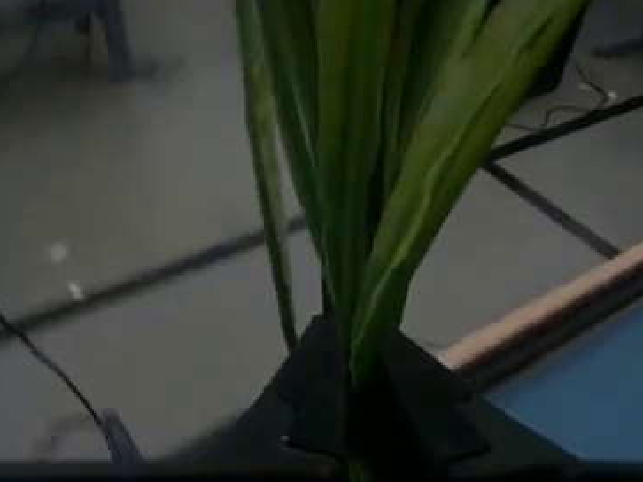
From where the picture was taken, the point at (119, 126) is about 2.22m away.
Of the point at (532, 202) and the point at (225, 38), the lower depth value goes to the point at (532, 202).
From the viewpoint of this photo, the point at (578, 61) is 2.96m away.
From where the picture was taken, the point at (534, 169) is about 2.18m away.
Depth comparison of the point at (353, 71) and the point at (452, 412): the farther is the point at (353, 71).
As the crow flies, the point at (225, 38) to the point at (534, 169) is 1.66m.
